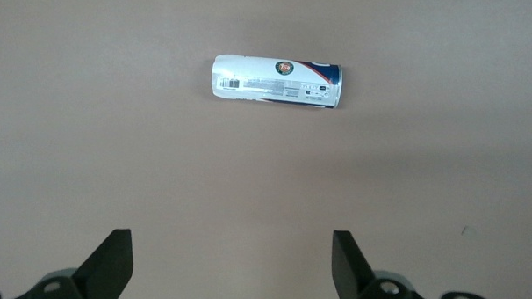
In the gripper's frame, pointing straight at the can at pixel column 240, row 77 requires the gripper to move up.
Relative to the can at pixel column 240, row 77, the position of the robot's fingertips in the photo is lower.
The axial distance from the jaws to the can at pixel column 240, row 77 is 0.398 metres.
